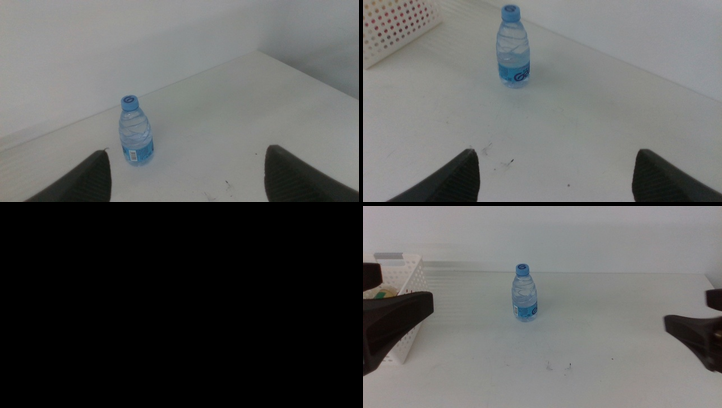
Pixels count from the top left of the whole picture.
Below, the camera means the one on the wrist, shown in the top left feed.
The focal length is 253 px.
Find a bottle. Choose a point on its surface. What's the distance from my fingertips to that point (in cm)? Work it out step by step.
Where the fingertips would meet: at (190, 163), depth ≈ 11.9 cm
Bottle: at (135, 132), depth ≈ 48.2 cm
Forward = object depth - fingertip depth = 48.2 - 11.9 = 36.3 cm
Right of the fingertips ≈ -9.3 cm
Down from the fingertips ≈ 2.8 cm
Straight-line distance = √(forward² + right² + down²) = √(36.3² + (-9.3)² + 2.8²) = 37.6 cm
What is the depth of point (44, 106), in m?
0.61
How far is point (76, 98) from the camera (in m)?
0.64
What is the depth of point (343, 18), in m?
0.79
